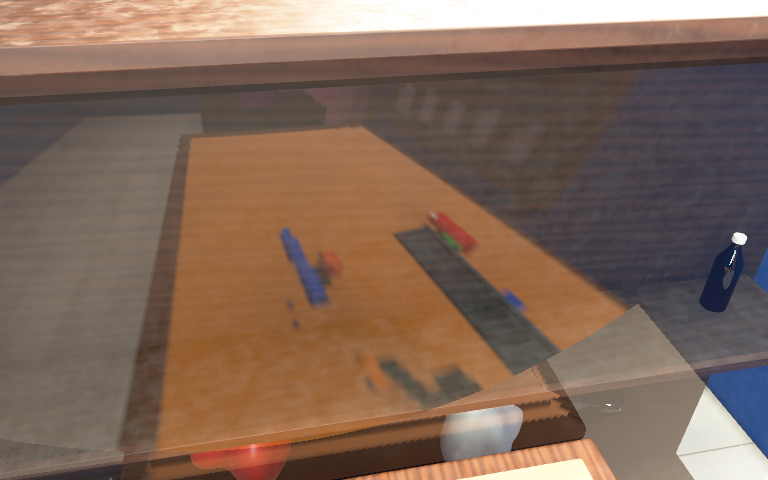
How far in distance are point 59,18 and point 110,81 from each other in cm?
26.5

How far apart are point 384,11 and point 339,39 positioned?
5.08 inches

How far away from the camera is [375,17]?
89.8cm

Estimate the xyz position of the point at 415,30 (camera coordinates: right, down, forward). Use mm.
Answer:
(44, -290, 853)

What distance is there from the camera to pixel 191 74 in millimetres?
1149

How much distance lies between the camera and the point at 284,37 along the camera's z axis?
0.823 m

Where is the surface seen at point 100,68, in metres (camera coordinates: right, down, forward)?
(-0.367, -0.222, 0.798)

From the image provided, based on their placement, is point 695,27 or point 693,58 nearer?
point 695,27

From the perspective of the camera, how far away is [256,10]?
3.019 ft

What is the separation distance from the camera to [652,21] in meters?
0.916

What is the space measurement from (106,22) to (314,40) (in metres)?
0.293

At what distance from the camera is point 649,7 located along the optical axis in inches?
38.33

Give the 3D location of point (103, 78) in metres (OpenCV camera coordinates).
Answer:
(-0.511, -0.294, 1.122)

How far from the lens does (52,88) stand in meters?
1.114

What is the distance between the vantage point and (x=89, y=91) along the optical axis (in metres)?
1.130

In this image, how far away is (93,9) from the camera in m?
0.910

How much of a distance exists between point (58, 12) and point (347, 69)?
0.506 metres

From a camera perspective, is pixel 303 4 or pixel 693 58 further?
pixel 693 58

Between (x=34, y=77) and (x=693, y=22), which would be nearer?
(x=693, y=22)

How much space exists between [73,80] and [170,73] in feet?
0.556

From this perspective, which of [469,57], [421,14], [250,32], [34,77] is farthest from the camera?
[469,57]

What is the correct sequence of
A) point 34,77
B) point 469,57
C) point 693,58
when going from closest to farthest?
point 34,77 → point 469,57 → point 693,58

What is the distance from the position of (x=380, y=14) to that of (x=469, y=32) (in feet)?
0.457
